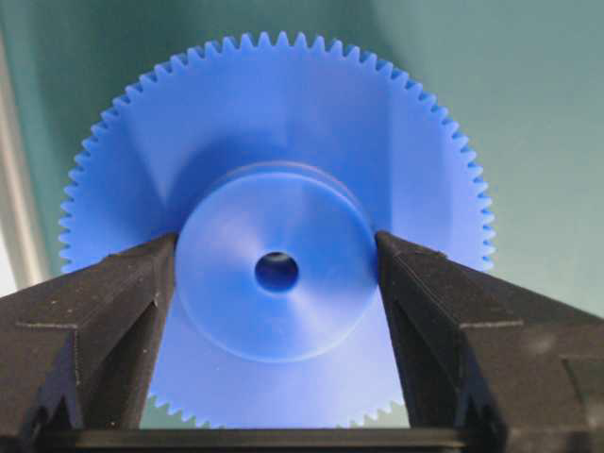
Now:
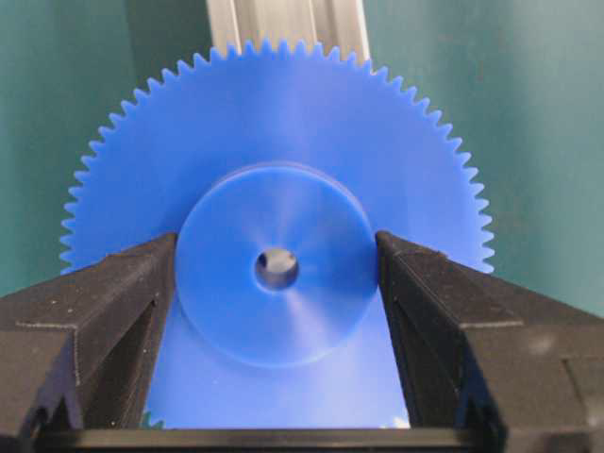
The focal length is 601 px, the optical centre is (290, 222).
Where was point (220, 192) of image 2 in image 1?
moved
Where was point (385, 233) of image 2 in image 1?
moved
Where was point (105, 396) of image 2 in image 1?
on the gripper
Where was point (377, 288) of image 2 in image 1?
moved
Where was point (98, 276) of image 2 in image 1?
on the gripper
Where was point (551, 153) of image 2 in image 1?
out of view
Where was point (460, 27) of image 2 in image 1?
out of view
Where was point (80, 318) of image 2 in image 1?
on the gripper
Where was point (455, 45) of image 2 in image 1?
out of view
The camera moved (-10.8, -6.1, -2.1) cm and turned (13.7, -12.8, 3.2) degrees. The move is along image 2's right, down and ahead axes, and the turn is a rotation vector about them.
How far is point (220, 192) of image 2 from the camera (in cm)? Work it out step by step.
In image 1: it moved, so can't triangulate
Depth ≈ 15.0 cm
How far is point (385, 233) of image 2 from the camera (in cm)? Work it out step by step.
In image 1: it moved, so can't triangulate
Depth ≈ 16.1 cm
